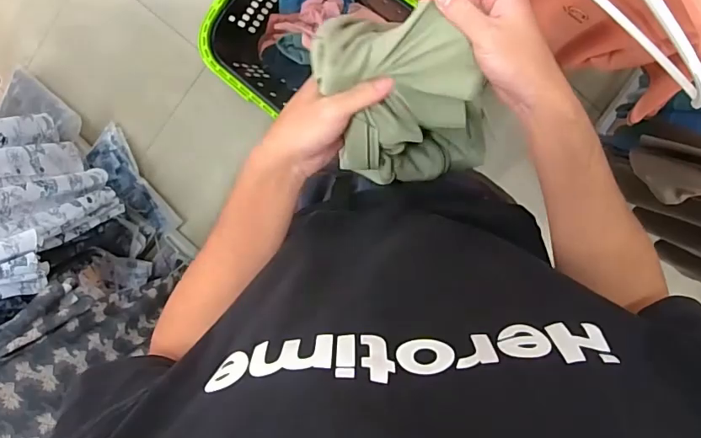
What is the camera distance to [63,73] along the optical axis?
61.51 inches

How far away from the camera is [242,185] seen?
433mm

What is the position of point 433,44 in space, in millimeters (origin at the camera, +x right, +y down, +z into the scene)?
(68, -138, 393)

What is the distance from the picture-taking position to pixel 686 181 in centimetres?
55.2

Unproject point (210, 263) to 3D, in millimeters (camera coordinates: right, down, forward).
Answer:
(-119, 40, 431)

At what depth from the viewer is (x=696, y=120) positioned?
522 mm

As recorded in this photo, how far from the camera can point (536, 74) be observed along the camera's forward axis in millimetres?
365

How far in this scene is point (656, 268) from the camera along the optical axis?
0.398 metres

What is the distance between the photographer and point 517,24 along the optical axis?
359 millimetres

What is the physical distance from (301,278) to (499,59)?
0.221 meters

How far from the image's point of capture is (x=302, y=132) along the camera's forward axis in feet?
1.389

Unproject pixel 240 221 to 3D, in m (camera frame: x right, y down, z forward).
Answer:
(-0.093, 0.003, 0.432)

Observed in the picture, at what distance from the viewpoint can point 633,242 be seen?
0.389 m
